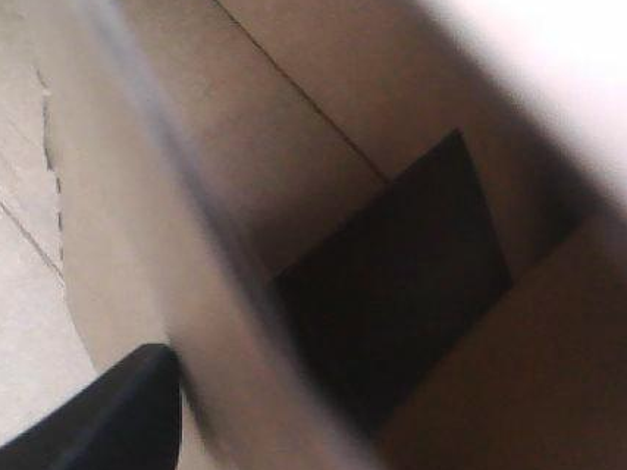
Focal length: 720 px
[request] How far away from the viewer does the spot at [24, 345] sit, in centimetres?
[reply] I'd say 22.8 centimetres.
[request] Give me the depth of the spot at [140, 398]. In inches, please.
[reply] 4.1 inches from the camera.
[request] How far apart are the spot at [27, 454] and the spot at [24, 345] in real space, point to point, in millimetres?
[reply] It's about 151 millimetres.
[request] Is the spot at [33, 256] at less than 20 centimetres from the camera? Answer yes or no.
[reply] No.
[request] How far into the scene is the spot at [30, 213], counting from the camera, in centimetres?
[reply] Roughly 24.0 centimetres from the viewpoint.
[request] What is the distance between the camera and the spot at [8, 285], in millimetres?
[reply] Somewhere near 233 millimetres.
